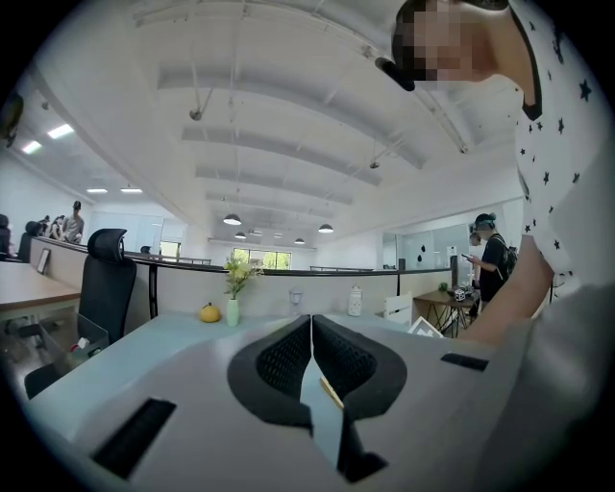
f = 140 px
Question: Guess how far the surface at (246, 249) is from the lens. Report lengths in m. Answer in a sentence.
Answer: The estimated depth of the surface at (246, 249) from the camera is 5.618 m.

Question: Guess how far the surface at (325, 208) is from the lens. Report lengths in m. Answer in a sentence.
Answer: The estimated depth of the surface at (325, 208) from the camera is 5.830 m.

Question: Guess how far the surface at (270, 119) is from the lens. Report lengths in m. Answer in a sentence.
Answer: The estimated depth of the surface at (270, 119) from the camera is 2.270 m.

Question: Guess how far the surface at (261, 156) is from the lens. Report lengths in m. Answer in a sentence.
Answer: The estimated depth of the surface at (261, 156) from the camera is 3.243 m.

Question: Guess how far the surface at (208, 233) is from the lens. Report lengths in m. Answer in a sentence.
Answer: The estimated depth of the surface at (208, 233) from the camera is 5.256 m.

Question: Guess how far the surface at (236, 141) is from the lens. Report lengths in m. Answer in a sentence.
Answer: The estimated depth of the surface at (236, 141) from the camera is 2.662 m.

